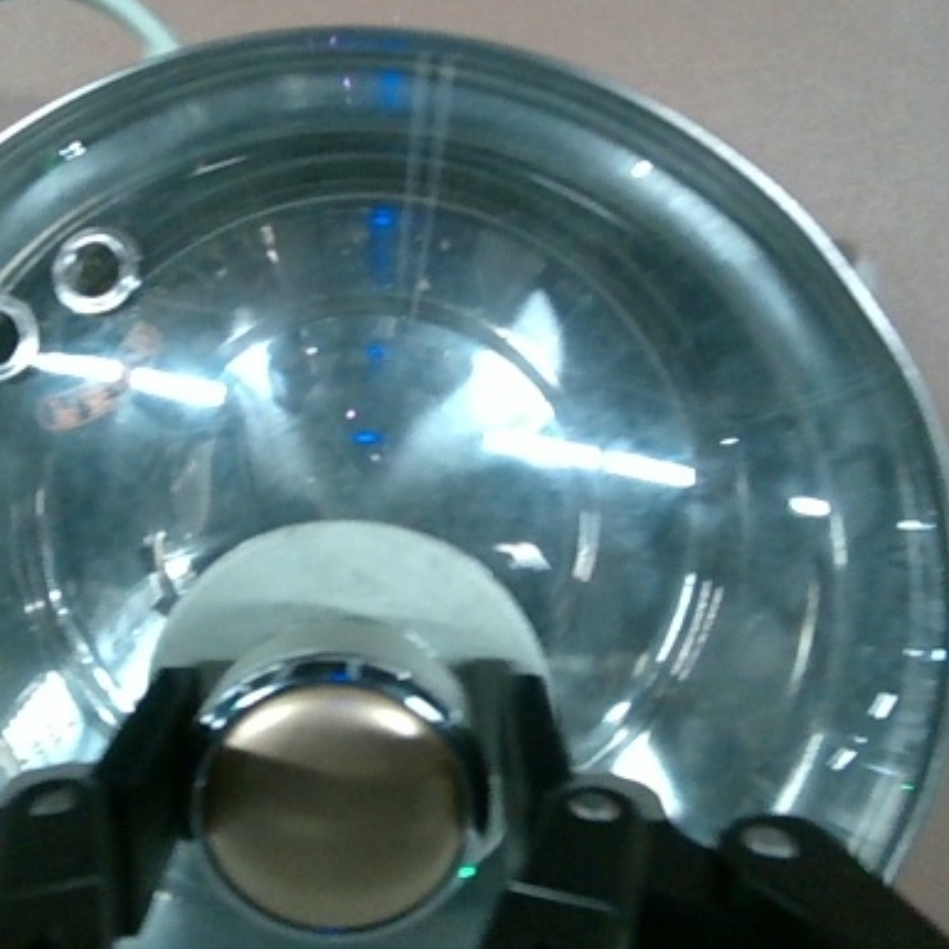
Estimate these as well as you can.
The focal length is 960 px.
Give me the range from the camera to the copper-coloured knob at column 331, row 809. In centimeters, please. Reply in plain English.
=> The z-distance from the camera to the copper-coloured knob at column 331, row 809 is 13.3 centimeters.
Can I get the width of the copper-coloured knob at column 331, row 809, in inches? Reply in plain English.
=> Edge to edge, the copper-coloured knob at column 331, row 809 spans 1.5 inches.
